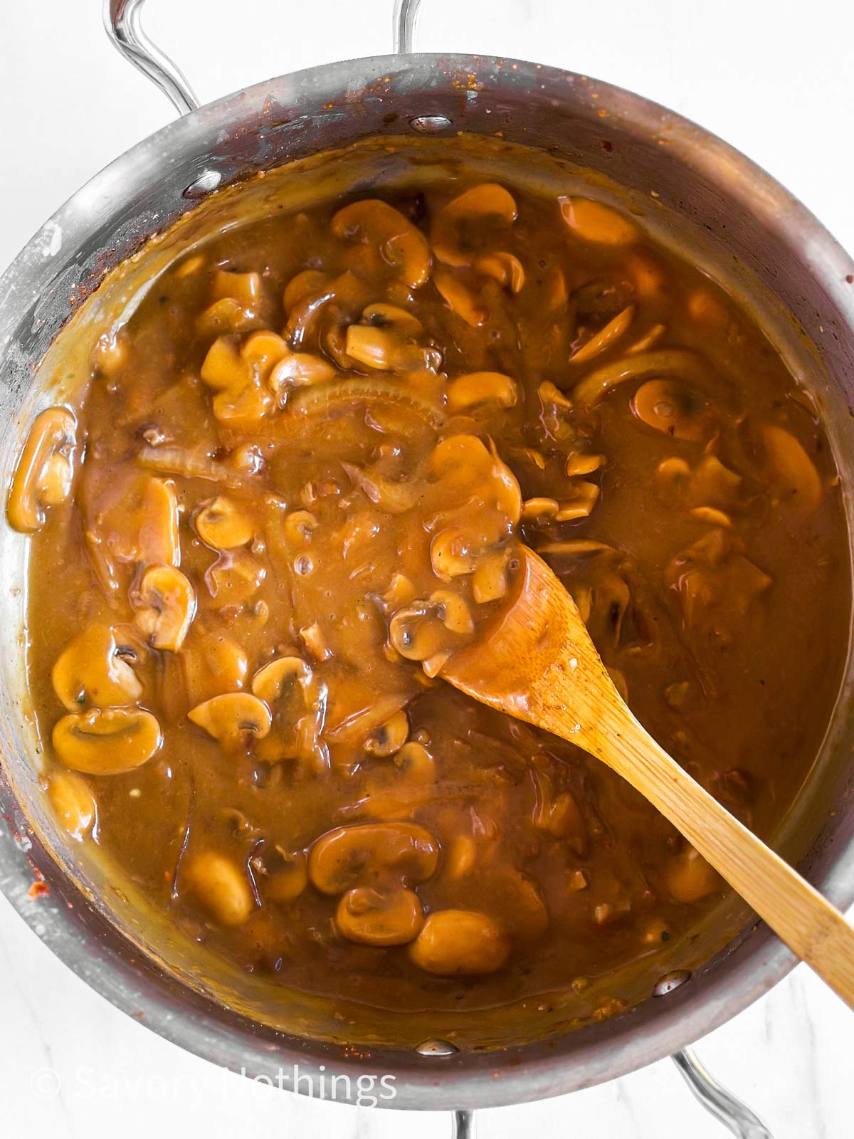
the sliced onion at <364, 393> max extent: 4.7 cm.
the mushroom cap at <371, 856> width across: 2.0 cm.
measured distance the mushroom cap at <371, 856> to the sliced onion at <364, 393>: 14.7 cm.
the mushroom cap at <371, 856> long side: 4.1 cm.
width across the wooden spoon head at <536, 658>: 5.5 cm.
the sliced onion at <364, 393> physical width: 0.7 cm.
